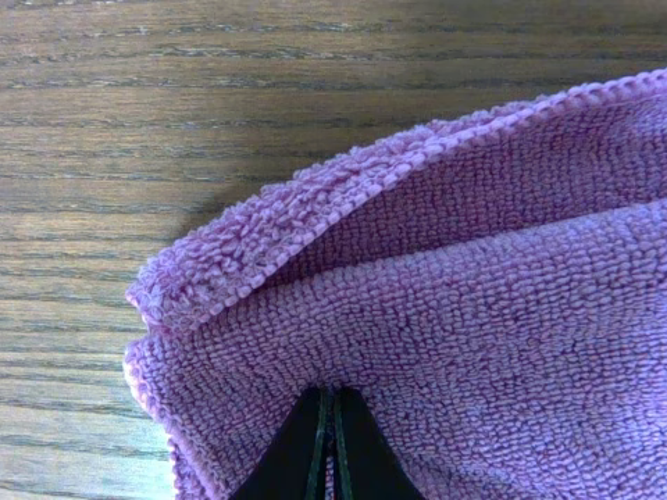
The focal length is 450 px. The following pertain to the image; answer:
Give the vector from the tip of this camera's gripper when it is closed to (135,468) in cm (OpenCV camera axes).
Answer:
(-4.5, 1.8, 1.0)

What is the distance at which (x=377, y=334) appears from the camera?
82 mm

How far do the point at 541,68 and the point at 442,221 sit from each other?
3.6 centimetres

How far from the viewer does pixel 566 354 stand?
0.083m

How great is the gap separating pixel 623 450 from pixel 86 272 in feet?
0.382

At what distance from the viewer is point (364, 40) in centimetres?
8.9

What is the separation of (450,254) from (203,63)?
2.46 inches

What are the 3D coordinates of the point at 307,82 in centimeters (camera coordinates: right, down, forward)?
(-0.5, -3.4, 9.0)

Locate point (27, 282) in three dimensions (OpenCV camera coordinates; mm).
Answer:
(-70, 7, 101)

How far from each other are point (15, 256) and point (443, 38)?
4.07 inches

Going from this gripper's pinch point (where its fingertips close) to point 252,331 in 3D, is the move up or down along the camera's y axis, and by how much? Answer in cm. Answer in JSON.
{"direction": "up", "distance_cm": 1.9}

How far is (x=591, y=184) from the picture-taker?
83 millimetres

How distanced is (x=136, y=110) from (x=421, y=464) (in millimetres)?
93

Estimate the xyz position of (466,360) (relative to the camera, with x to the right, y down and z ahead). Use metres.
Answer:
(0.024, 0.020, 0.084)

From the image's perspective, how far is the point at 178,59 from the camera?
9.2 cm

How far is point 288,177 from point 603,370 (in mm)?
71

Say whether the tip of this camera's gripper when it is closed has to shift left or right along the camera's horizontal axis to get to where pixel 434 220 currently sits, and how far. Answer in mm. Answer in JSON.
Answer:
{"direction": "right", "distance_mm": 21}

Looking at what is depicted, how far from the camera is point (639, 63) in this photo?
85 mm

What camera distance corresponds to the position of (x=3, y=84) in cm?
9.6

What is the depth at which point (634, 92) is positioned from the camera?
80mm

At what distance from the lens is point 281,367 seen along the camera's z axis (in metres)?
0.082

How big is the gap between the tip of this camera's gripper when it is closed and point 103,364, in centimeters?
5.2
